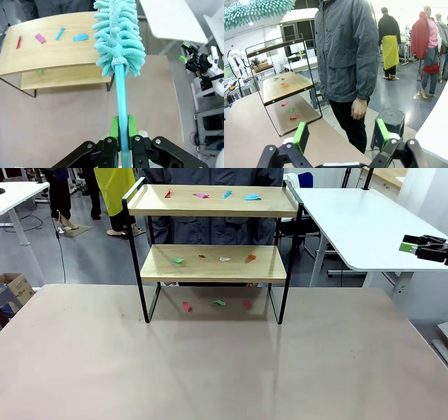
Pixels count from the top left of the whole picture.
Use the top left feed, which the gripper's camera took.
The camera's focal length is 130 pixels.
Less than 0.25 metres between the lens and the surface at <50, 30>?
nope

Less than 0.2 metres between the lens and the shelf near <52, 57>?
nope

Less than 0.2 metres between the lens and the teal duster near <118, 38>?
yep

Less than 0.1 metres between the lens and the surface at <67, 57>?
nope

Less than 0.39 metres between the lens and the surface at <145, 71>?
nope

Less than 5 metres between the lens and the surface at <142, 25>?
yep

